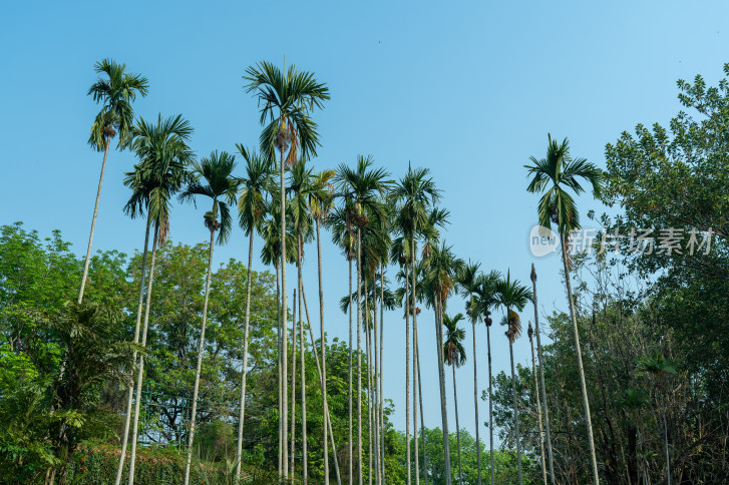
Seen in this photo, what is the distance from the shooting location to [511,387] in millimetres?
42827

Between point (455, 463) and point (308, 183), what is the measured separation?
170 ft

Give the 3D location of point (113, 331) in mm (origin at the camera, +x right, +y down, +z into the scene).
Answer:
(-6857, 2425, 15716)

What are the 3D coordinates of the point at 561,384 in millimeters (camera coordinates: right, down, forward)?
(9564, 6911, 28534)

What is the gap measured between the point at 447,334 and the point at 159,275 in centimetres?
1838

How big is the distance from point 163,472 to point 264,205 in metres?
13.0

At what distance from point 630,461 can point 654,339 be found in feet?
16.5

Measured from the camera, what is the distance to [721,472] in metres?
22.1

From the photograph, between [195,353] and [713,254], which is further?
[195,353]

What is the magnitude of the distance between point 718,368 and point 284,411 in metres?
15.4

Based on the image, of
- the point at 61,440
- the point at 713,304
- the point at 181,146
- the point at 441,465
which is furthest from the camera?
the point at 441,465

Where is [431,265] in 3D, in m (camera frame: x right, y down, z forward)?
(3.41, 1.15, 29.69)

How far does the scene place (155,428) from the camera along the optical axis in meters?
30.4

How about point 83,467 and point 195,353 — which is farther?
point 195,353

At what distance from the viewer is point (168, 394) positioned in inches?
1284

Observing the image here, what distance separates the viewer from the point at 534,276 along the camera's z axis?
106 feet

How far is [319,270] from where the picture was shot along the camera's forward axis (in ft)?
77.4

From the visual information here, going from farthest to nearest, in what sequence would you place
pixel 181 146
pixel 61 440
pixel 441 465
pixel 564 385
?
1. pixel 441 465
2. pixel 564 385
3. pixel 181 146
4. pixel 61 440

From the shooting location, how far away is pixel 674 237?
19.0m

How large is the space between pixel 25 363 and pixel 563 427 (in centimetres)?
2467

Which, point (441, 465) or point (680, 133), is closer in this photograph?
point (680, 133)

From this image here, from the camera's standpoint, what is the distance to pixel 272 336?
34239 millimetres

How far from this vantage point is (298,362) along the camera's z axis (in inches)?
1357
